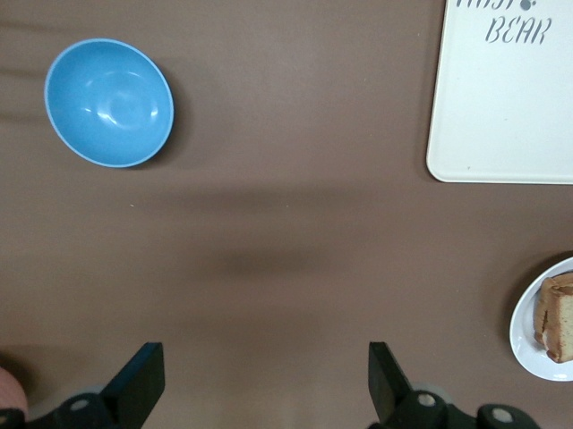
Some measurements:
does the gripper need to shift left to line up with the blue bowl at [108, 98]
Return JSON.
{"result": true}
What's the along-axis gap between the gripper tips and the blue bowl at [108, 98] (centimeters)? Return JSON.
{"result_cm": 25.8}
